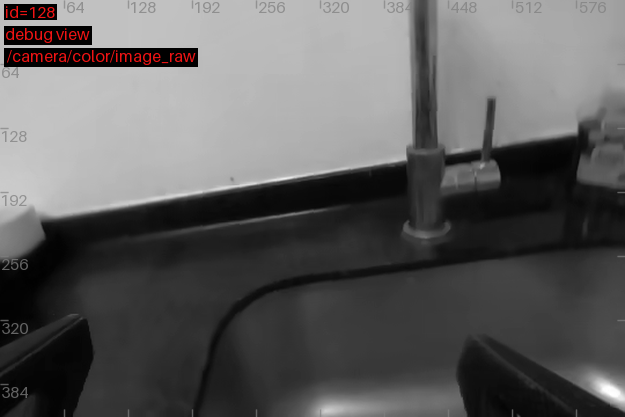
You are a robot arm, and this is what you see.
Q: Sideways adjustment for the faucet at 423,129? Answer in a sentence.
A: Measured left/right from the fingertips, the faucet at 423,129 sits 10.9 centimeters right.
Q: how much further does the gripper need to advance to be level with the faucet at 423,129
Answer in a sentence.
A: Counting only the direction the gripper points, the faucet at 423,129 is ahead of the jaw tips by 24.8 centimeters.
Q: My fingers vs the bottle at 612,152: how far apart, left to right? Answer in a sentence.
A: Measured sideways from the fingers, the position of the bottle at 612,152 is 28.0 centimeters right.
